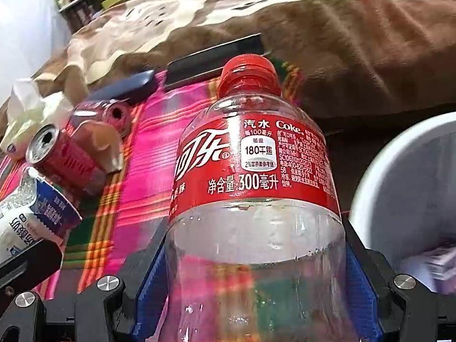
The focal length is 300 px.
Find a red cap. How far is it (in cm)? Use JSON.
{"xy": [249, 71], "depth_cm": 13.5}
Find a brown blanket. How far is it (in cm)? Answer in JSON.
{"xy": [390, 23], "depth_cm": 53.6}
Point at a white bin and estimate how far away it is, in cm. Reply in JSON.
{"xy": [455, 170], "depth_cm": 24.0}
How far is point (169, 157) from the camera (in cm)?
29.9
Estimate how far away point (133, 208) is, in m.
0.262
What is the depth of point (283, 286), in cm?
6.8
